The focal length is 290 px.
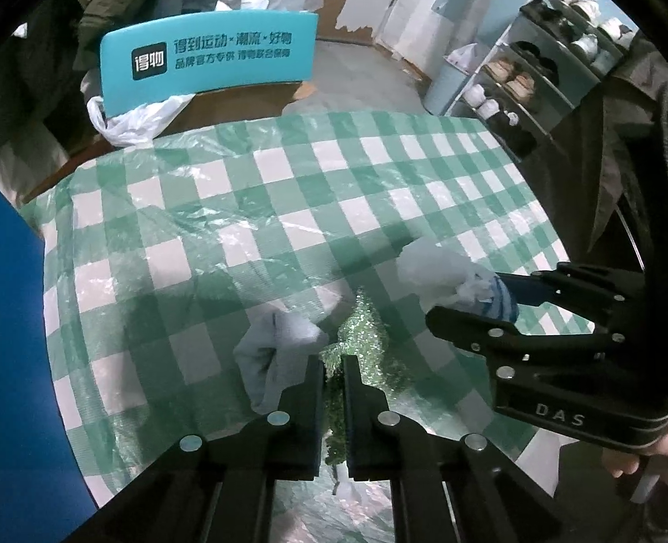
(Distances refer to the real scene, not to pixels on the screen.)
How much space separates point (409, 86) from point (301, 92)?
101.8cm

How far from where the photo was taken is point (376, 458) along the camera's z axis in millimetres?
65

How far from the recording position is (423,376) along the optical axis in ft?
0.688

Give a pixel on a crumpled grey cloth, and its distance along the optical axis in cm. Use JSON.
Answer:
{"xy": [271, 352], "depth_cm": 15.2}

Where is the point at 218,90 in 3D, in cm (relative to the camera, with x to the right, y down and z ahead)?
(-17.6, -28.4, 34.9)

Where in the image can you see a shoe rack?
(540, 70)

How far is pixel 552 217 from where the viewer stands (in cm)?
66.0

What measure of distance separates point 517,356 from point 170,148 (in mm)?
284

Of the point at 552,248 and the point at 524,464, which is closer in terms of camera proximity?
the point at 524,464

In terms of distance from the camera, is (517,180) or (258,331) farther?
(517,180)

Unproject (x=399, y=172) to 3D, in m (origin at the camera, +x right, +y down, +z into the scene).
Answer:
(0.072, -0.109, 0.295)

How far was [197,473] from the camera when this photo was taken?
5.3 centimetres

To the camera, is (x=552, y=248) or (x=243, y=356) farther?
(x=552, y=248)

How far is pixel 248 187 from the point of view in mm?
226

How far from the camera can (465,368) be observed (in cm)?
22.1

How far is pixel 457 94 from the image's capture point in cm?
94.8

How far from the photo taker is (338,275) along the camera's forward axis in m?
0.227

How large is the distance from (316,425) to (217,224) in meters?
0.174

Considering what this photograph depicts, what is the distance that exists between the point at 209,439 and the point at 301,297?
119 mm
